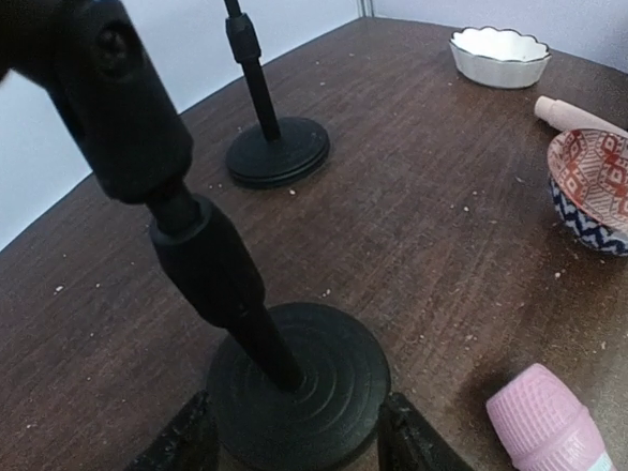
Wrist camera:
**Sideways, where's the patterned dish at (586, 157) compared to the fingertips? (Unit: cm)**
23.7 right

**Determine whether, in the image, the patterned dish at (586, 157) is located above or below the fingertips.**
Above

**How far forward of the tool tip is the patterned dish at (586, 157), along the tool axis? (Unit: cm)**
16.8

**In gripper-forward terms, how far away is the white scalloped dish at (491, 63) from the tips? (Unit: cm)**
34.5

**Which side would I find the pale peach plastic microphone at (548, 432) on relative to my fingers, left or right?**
right

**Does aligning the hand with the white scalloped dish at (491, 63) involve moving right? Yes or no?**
Yes

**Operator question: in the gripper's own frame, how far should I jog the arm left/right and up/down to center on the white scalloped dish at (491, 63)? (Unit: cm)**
23.0 right; 11.5 up

